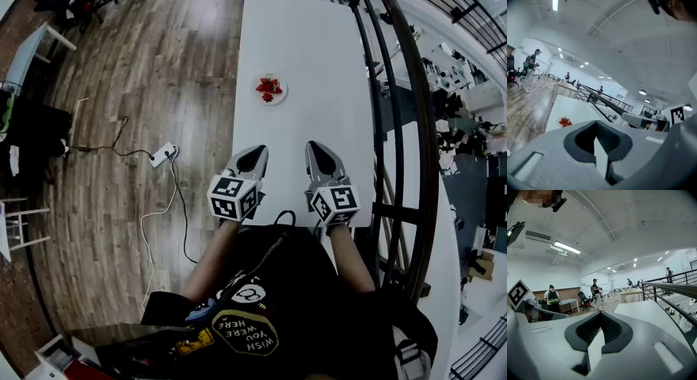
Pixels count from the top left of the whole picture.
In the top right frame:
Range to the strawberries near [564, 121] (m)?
0.35 meters.
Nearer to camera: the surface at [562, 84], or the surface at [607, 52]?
The surface at [562, 84].
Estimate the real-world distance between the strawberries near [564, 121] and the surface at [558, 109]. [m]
0.22 meters.
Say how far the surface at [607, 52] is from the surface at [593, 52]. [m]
0.73 meters.
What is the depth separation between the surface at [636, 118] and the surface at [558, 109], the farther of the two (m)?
0.33 meters.
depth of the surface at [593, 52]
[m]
2.35 meters.
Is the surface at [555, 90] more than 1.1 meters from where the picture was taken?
Yes.
